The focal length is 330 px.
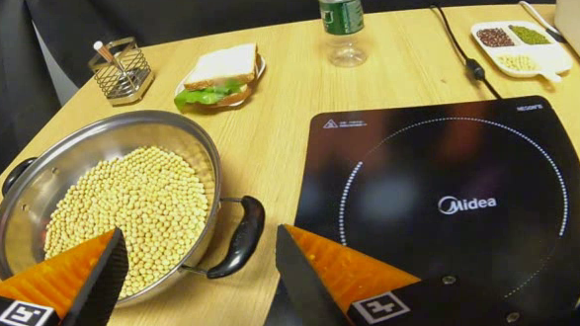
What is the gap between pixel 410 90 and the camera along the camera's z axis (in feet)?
1.347

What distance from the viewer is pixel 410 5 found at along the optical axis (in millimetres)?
582

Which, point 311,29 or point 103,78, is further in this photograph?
point 311,29

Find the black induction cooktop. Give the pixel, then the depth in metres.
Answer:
(449, 198), 0.234 metres

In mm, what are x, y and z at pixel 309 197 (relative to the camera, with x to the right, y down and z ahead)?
(18, 34, 275)

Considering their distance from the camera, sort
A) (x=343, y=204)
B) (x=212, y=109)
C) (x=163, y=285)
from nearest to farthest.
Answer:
(x=163, y=285)
(x=343, y=204)
(x=212, y=109)

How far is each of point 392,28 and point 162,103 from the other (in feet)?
1.497

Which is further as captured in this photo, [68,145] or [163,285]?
[68,145]

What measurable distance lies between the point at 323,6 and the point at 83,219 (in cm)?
44.8

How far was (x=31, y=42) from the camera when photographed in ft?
2.146

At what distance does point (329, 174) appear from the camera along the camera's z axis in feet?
0.942

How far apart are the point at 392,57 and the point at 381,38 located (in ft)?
0.241

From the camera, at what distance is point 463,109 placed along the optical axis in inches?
11.77

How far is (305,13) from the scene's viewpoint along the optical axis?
0.629 metres

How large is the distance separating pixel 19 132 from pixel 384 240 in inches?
40.47

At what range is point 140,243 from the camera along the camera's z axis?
11.25 inches

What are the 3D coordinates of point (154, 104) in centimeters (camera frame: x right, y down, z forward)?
(-23.9, -11.5, 51.9)

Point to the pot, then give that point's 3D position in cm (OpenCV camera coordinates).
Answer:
(34, 198), at (-30.7, 7.1, 30.2)

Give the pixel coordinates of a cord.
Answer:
(458,44)

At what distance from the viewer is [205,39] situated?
0.673m
